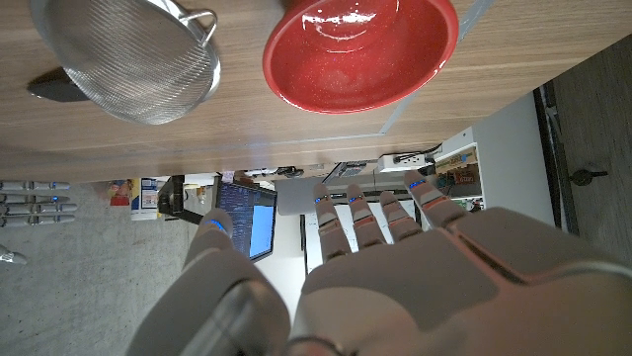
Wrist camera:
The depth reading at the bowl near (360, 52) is 25 centimeters.
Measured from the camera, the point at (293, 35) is 21 centimeters away.
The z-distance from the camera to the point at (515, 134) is 151 centimeters.
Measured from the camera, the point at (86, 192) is 105 centimeters away.
